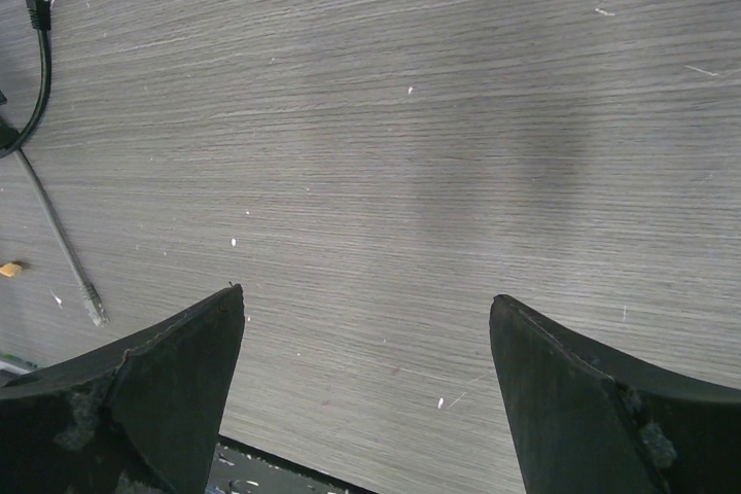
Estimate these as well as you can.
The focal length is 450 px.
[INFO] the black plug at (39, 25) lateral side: Left
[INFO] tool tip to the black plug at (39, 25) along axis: 28.5cm
